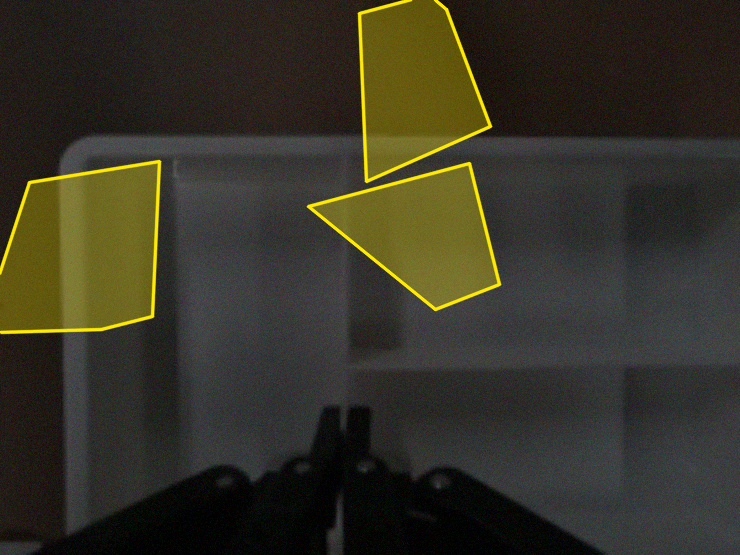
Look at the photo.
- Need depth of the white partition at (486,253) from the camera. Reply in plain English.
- The white partition at (486,253) appears at a camera distance of 0.177m.
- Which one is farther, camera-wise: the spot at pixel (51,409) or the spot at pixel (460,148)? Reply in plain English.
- For the spot at pixel (51,409) versus the spot at pixel (460,148), the deeper object is the spot at pixel (51,409).
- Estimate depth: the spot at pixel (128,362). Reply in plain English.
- The depth of the spot at pixel (128,362) is 0.158m.
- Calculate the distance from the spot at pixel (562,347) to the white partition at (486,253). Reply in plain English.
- The distance separating the spot at pixel (562,347) and the white partition at (486,253) is roughly 0.049m.
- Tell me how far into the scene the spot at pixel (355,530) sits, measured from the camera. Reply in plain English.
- The z-distance from the camera to the spot at pixel (355,530) is 0.078m.
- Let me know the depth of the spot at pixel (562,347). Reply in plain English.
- In this image, the depth of the spot at pixel (562,347) is roughly 0.179m.
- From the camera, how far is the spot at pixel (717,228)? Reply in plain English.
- The picture puts the spot at pixel (717,228) at a depth of 0.173m.
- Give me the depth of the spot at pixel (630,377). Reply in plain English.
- As far as I can tell, the spot at pixel (630,377) is 0.181m from the camera.
